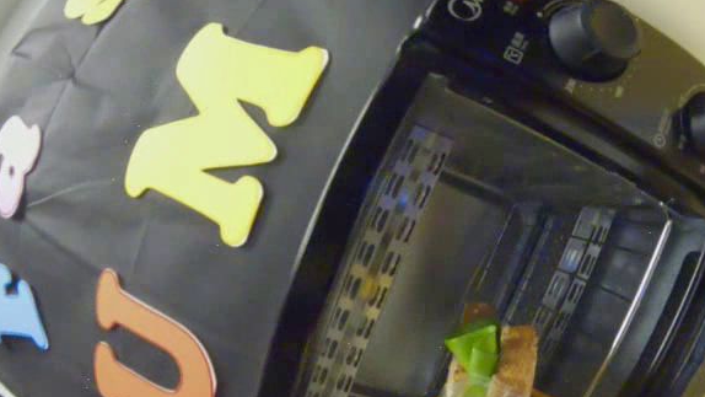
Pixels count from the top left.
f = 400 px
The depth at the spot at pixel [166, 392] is 604 millimetres.
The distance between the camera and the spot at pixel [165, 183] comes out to 636 millimetres.
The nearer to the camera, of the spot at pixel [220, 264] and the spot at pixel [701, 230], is the spot at pixel [701, 230].
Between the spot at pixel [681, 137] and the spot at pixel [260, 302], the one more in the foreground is the spot at pixel [681, 137].
